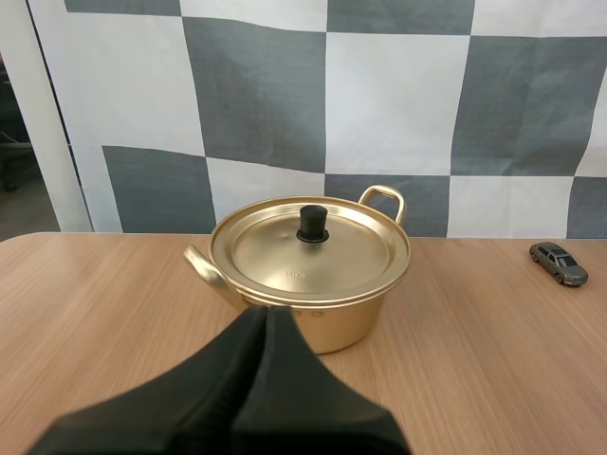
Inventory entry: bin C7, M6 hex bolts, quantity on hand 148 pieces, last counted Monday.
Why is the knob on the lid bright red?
The knob on the lid is actually black, not red.

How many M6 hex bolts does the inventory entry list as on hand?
The entry lists 148 pieces on hand.

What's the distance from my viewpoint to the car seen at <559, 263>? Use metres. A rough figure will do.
0.38 meters.

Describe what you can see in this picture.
A gold-coloured metal pot with a lid and two handles sits on a light wooden table, with a small dark toy car off to the right. Behind the table is a grey and white checkered backdrop, and a dark gripper reaches in from the bottom of the view.

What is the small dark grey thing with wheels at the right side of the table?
A toy car

